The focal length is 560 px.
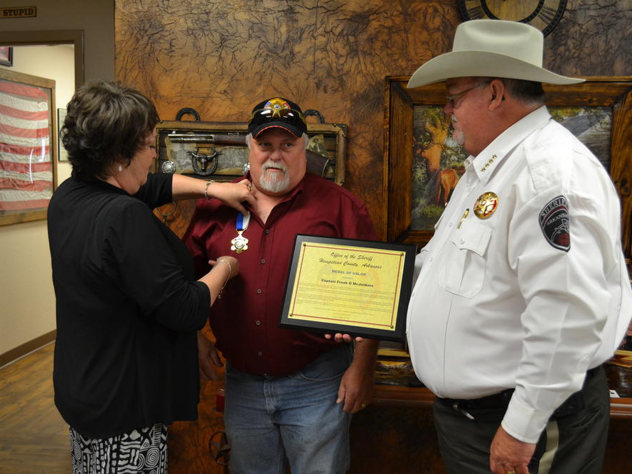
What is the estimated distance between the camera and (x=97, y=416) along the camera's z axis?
5.16 ft

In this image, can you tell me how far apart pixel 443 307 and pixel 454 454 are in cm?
47

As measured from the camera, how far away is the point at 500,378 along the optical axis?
1.46 metres

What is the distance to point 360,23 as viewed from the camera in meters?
2.57

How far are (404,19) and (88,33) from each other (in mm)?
1566

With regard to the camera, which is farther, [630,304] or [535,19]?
[535,19]

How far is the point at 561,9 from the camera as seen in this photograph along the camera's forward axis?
245 cm

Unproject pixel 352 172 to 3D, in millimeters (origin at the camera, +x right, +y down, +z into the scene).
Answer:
(174, -306, 2670)

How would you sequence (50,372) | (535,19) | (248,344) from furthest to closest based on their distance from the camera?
(50,372), (535,19), (248,344)

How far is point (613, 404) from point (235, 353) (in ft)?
4.85

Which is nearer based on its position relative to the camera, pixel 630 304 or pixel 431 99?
pixel 630 304

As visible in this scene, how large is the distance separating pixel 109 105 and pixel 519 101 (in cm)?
112

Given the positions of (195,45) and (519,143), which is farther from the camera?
(195,45)

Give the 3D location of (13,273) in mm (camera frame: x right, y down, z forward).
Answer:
(-2703, 331, 4963)

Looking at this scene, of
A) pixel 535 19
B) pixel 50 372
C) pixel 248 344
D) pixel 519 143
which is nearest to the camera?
pixel 519 143

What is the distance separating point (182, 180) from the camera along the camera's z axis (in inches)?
84.4

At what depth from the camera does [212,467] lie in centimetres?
290

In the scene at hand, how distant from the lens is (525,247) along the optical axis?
1367 mm

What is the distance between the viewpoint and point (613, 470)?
2749 mm

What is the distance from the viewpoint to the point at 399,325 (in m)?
1.80

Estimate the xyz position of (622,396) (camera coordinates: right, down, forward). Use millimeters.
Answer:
(1219, 637, 2274)

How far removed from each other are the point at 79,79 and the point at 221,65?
777mm

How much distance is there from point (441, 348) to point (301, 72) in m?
1.57
